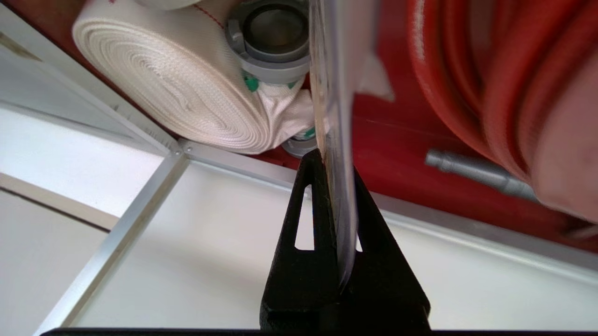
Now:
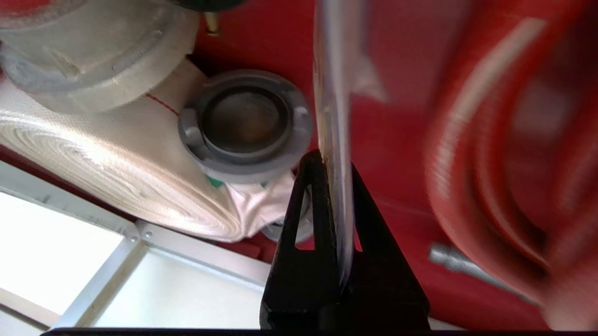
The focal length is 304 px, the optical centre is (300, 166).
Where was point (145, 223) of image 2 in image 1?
[186, 140]
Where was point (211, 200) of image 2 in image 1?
[247, 102]
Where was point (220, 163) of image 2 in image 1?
[259, 60]
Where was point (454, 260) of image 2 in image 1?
[446, 162]
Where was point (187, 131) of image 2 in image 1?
[233, 36]
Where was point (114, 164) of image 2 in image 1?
[172, 71]
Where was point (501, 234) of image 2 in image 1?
[469, 102]
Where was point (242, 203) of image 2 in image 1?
[271, 108]
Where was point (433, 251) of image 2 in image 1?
[429, 156]
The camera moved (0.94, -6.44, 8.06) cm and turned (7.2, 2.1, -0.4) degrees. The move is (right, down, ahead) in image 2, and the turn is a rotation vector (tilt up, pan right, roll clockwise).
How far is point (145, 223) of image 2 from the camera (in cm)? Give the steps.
In image 1: (186, 140)
Lens distortion: small
With the camera's turn undone = (186, 140) rotated by (-7.2, -2.1, 0.4) degrees = (174, 177)
Shift in y = 177 − 223 = -46 px
Pixels from centre = 177 − 166 = 11 px
Depth = (focal length × move down − pixels from centre × move ahead) ÷ shift = (304 × (-6.44) − 11 × 8.06) ÷ (-46) = (-1957.76 − 88.66) ÷ (-46) = -2046.42 ÷ (-46) = 44.5 cm
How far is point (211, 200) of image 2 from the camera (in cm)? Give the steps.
In image 1: (247, 102)
Lens distortion: small
With the camera's turn undone = (247, 102) rotated by (-7.2, -2.1, 0.4) degrees = (237, 140)
Shift in y = 140 − 200 = -60 px
Pixels from centre = 140 − 166 = -26 px
Depth = (focal length × move down − pixels from centre × move ahead) ÷ shift = (304 × (-6.44) − (-26) × 8.06) ÷ (-60) = (-1957.76 − (-209.56)) ÷ (-60) = -1748.2 ÷ (-60) = 29.1 cm
